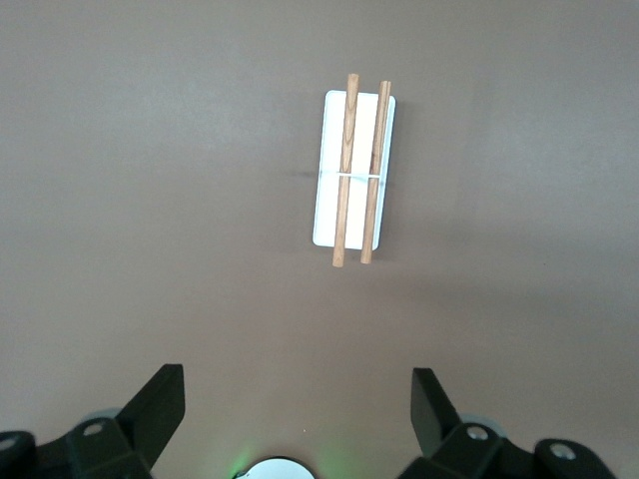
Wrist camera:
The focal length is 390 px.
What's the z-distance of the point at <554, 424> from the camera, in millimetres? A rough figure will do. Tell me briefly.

In this image, the depth of the point at <554, 424> is roughly 682 mm.

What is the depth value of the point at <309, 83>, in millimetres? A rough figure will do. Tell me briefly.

The point at <309, 83> has a depth from the camera of 589 mm.

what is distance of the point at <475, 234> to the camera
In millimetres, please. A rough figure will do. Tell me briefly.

The estimated depth of the point at <475, 234> from the camera is 625 mm.

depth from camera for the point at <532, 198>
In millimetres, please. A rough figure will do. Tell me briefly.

The depth of the point at <532, 198> is 611 mm.

